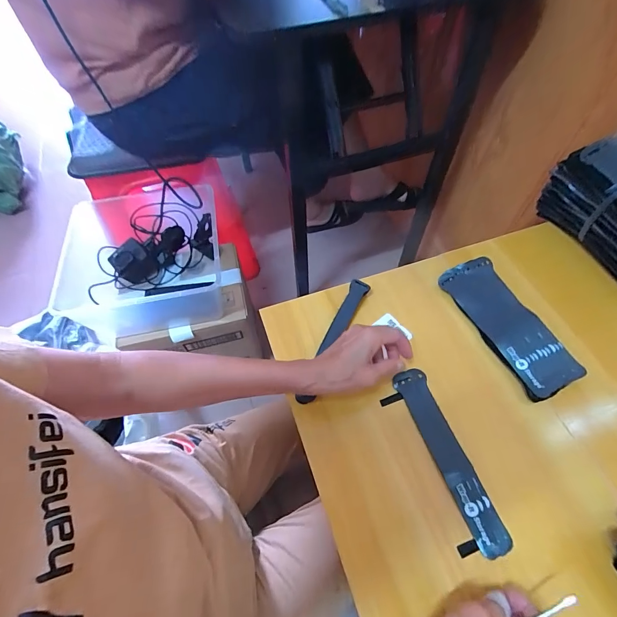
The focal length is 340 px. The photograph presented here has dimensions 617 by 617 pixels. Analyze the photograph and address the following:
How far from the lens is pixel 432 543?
1.130 feet

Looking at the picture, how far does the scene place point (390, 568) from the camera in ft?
1.114

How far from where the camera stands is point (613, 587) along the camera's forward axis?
12.57 inches

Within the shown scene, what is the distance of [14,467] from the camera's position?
0.624ft

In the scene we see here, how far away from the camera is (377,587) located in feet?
1.098

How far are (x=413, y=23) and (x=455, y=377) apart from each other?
0.559 meters

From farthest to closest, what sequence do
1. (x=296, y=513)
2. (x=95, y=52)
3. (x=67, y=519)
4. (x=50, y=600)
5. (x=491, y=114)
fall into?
(x=491, y=114)
(x=95, y=52)
(x=296, y=513)
(x=67, y=519)
(x=50, y=600)

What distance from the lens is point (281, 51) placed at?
501 millimetres

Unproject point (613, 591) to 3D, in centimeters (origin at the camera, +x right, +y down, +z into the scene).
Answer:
(28.9, 26.8, 31.8)

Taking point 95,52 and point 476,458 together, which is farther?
point 95,52

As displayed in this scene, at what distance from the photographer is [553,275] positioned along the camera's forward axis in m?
0.530

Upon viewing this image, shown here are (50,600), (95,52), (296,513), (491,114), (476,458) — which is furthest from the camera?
(491,114)

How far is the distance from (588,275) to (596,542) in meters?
0.366

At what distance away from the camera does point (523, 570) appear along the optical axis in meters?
0.326

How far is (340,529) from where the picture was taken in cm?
36.9

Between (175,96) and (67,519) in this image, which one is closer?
(67,519)

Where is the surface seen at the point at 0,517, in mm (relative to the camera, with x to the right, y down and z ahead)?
(-158, 107, 172)

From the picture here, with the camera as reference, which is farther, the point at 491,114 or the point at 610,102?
the point at 491,114

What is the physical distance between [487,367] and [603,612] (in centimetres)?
24.4

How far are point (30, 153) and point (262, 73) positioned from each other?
1729 millimetres

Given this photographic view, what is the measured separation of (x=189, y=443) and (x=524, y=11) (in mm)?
899

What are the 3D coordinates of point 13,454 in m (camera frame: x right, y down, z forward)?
(-0.169, 0.084, 0.192)
